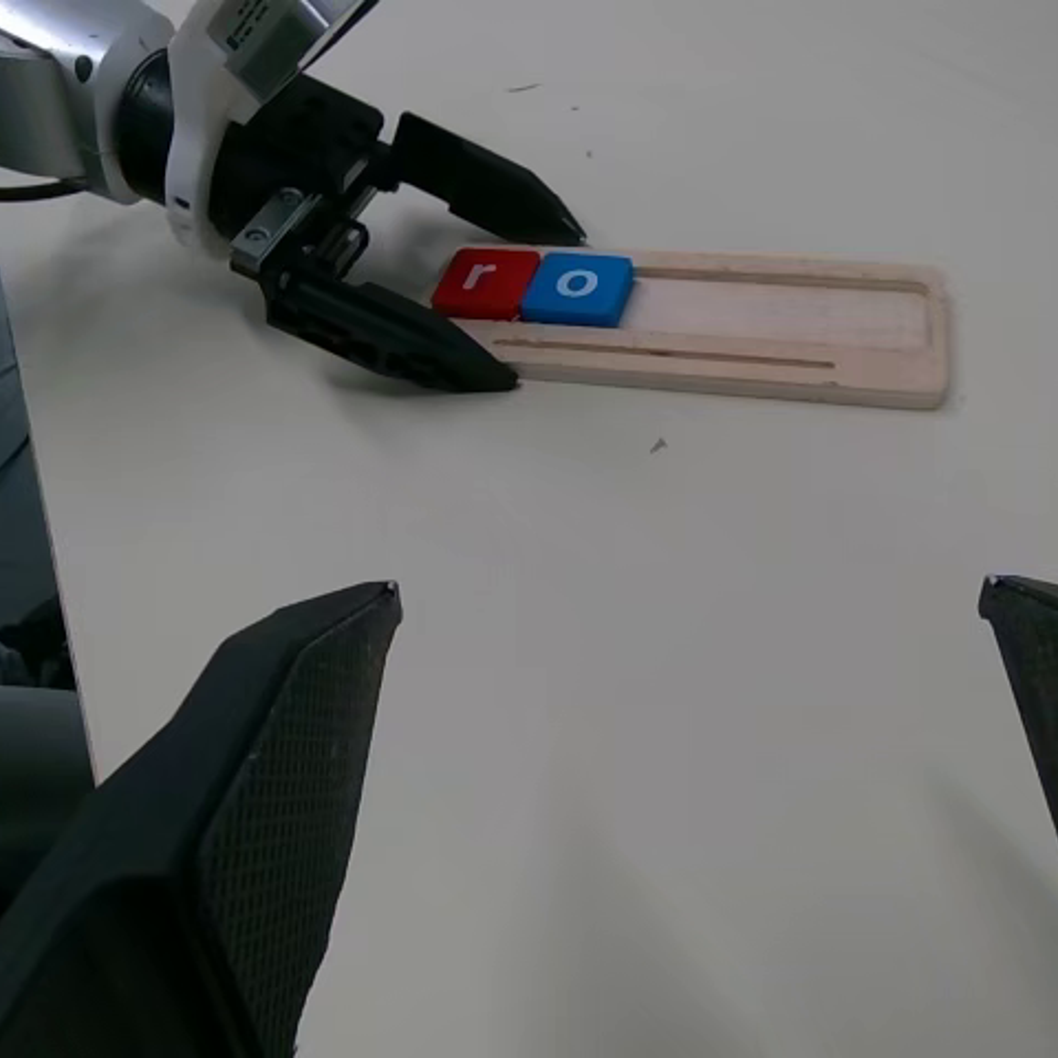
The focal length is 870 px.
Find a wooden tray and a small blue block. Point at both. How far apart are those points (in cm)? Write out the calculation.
Wooden tray: at (743, 325), depth ≈ 27.3 cm
Small blue block: at (578, 287), depth ≈ 28.2 cm
Difference across the image ≈ 5.4 cm
Depth difference = 28.2 - 27.3 = 0.9 cm
Straight-line distance = sqrt(difference across the image^2 + depth difference^2) = sqrt(5.4^2 + 0.9^2) = 5.5 cm
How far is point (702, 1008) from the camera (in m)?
0.158
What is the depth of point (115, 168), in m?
0.277
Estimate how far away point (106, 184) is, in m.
0.280
